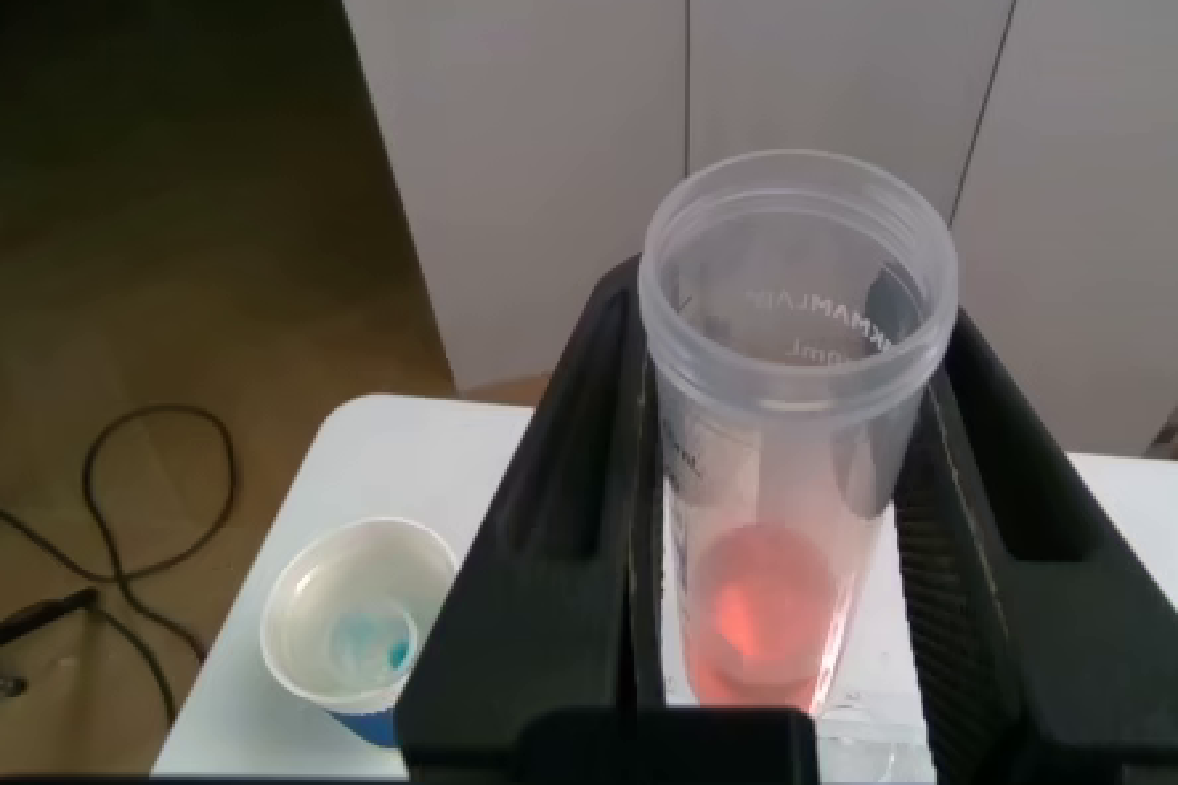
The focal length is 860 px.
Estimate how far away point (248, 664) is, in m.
0.408
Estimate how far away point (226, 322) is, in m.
1.633
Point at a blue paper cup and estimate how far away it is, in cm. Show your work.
Location: (356, 600)
Edges: (318, 706), (384, 519)
Span in pixels = √((384 − 318)² + (706 − 519)²) = 198 px
Actual span ≈ 7.4 cm
Distance = focal length × actual span / span in pixels = 860 × 7.4 / 198 = 32.1 cm
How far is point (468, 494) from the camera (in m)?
0.475
